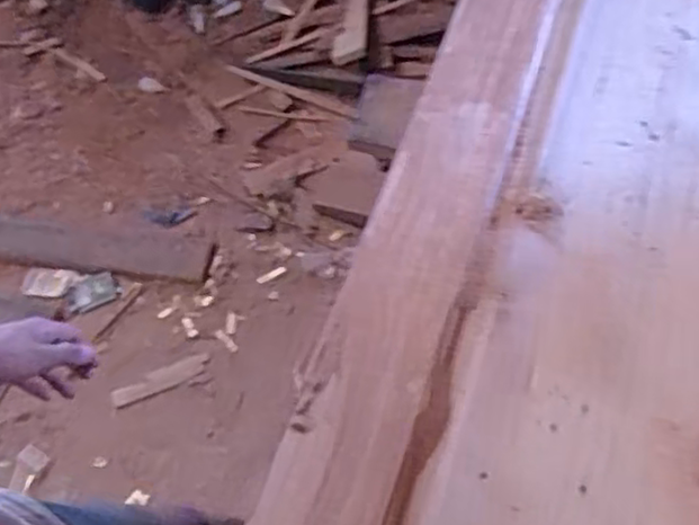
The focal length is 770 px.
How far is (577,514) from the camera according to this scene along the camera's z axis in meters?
0.62

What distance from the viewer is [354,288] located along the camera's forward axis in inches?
27.87

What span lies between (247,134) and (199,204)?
0.804ft

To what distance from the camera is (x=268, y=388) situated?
1.61 metres

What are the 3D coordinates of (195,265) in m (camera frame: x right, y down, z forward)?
(-0.352, 0.006, 1.756)

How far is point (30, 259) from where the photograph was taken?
178.0 centimetres

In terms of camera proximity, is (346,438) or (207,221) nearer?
(346,438)

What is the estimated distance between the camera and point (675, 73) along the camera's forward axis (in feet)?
2.88

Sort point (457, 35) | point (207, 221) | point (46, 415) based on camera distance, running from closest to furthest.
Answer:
point (457, 35) → point (46, 415) → point (207, 221)

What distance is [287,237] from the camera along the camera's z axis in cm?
177.8

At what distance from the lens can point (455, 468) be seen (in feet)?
2.08

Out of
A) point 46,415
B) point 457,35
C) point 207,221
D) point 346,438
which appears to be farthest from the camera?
point 207,221

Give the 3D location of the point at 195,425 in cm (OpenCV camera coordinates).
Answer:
(-31.8, 33.5, 158.2)

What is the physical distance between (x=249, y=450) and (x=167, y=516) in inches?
28.24

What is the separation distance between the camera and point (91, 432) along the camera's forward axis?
1.56 metres

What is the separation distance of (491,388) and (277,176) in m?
1.28

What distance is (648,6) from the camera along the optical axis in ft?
3.04

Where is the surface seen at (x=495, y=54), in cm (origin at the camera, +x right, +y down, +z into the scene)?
(16.7, -23.7, 89.3)

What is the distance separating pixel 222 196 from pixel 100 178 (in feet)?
1.11

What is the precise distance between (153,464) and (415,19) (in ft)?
4.01

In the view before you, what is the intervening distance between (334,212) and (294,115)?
1.133 feet

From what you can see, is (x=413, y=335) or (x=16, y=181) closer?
(x=413, y=335)

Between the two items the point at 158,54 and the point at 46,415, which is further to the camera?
the point at 158,54
